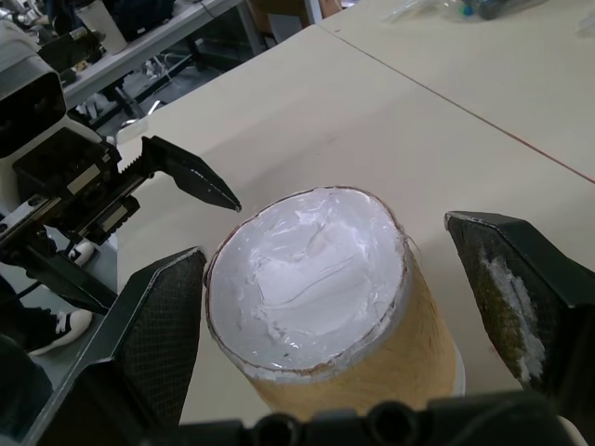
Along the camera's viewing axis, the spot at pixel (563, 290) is 0.058 m out.
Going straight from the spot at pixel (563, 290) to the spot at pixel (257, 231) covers 0.074 m.
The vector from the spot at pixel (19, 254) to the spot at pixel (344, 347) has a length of 0.156 m.
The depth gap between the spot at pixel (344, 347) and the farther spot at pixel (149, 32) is 0.927 m.
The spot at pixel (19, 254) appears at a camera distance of 0.161 m.
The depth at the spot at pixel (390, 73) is 0.426 m.
